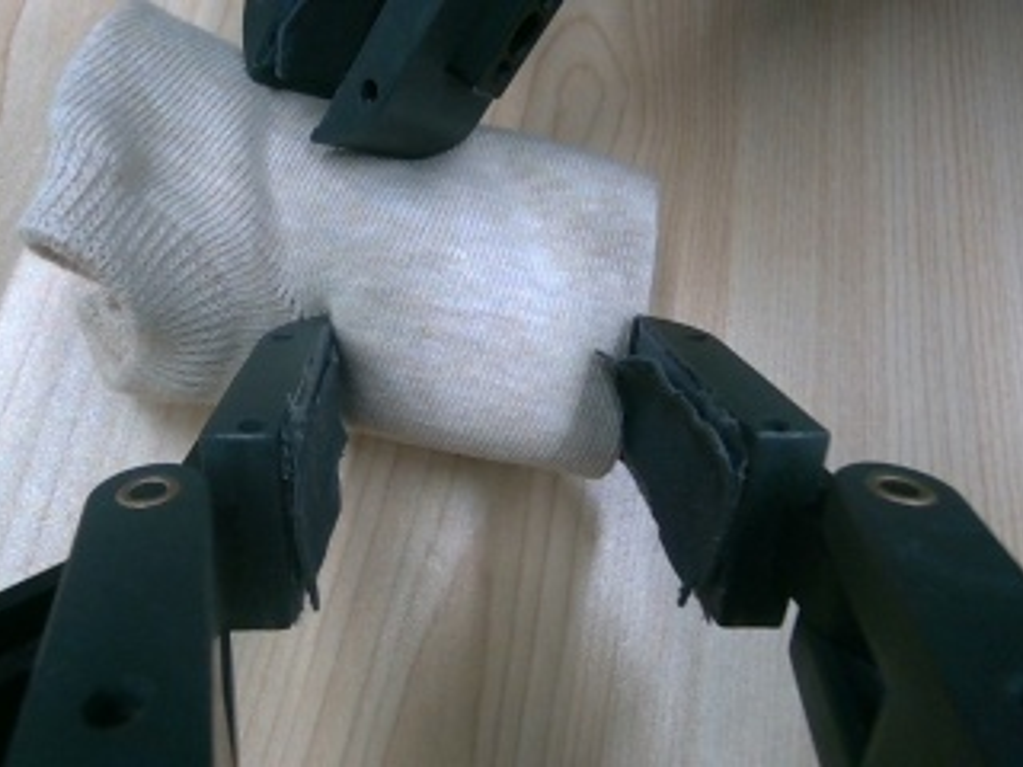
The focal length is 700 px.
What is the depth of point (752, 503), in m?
0.067
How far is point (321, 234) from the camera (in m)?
0.089
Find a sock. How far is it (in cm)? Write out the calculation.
Location: (398, 289)
Edge pixels: (50, 166), (594, 353)
Apparent size = sqrt((594 - 50)^2 + (353 - 166)^2) = 575 px
Real size ≈ 7.1 cm
Depth = focal length * real size / apparent size = 700 * 7.1 / 575 = 8.6 cm
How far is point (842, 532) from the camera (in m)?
0.060
